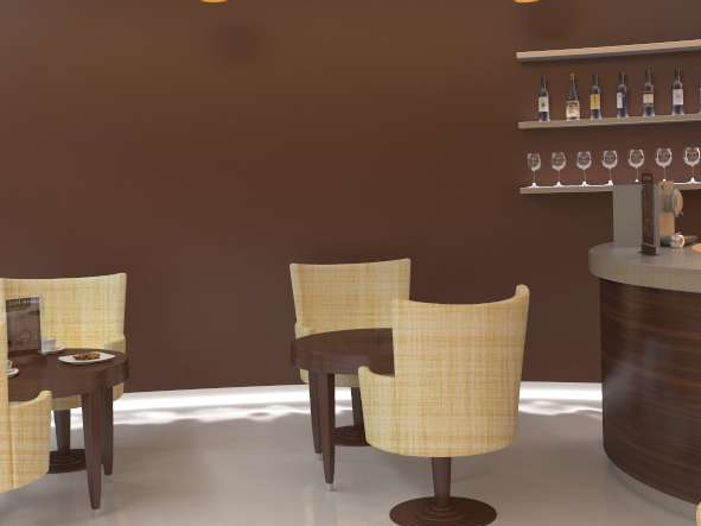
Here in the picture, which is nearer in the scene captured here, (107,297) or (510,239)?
(107,297)

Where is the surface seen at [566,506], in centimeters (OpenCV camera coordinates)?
(98, 110, 482)

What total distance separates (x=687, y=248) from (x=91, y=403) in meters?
3.02

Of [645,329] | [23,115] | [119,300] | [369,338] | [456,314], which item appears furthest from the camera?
[23,115]

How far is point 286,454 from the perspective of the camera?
19.2 ft

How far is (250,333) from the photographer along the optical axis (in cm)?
724

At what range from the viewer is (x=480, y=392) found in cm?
438

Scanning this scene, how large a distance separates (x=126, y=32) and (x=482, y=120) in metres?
2.46

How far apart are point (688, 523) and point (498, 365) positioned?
3.54ft

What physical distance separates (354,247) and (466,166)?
37.0 inches

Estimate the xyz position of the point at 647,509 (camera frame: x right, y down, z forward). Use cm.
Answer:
(132, 110, 473)

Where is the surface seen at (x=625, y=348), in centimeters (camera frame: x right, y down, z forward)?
(128, 40, 492)

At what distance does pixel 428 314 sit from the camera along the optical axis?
4284 mm

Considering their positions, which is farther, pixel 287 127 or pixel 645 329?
pixel 287 127

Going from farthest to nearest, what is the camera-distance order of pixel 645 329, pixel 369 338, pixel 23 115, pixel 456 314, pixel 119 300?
pixel 23 115 > pixel 119 300 > pixel 369 338 > pixel 645 329 > pixel 456 314

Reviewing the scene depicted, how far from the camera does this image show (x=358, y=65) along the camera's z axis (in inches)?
279

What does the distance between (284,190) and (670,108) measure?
8.49ft

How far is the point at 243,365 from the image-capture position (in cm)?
725

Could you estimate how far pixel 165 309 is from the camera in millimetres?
7172

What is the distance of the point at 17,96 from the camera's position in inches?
272

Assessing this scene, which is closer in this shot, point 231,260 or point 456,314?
point 456,314

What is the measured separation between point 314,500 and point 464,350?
1.21 m

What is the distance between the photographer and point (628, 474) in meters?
4.97
